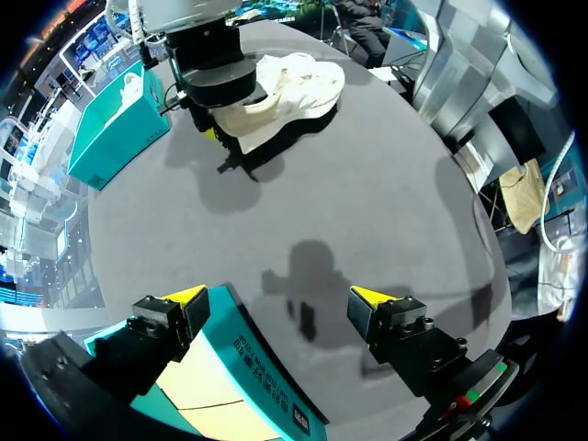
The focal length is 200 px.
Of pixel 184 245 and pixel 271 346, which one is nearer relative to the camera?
pixel 271 346

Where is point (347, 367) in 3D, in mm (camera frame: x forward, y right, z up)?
(260, 106, -263)

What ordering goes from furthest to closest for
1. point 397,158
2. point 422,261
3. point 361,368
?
point 397,158
point 422,261
point 361,368

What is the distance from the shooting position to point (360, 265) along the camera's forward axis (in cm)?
30.7

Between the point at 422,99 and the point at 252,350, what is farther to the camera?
the point at 422,99

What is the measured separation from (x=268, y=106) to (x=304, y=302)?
31.0 cm

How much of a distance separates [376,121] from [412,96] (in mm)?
566

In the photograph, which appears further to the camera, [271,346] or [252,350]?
[271,346]

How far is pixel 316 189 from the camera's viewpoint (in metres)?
0.343

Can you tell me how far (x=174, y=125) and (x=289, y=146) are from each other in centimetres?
32.0

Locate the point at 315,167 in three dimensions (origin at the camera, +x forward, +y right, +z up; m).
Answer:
(0.354, 0.051, 0.098)

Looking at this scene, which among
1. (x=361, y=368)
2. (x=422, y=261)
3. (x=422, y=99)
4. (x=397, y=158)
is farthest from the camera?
(x=422, y=99)

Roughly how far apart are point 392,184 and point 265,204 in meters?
0.251

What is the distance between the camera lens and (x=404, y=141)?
0.367 metres

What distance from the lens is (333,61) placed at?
1.482ft

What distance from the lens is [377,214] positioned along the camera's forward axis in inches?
12.89

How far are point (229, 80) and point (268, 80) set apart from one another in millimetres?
173

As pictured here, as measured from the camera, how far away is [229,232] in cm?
32.8

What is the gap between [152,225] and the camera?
336mm

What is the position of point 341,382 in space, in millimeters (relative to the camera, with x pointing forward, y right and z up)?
(251, 97, -296)

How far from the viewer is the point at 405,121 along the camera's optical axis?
1.255 feet

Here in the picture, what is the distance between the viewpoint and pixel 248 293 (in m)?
0.301

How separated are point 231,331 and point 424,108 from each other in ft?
3.123
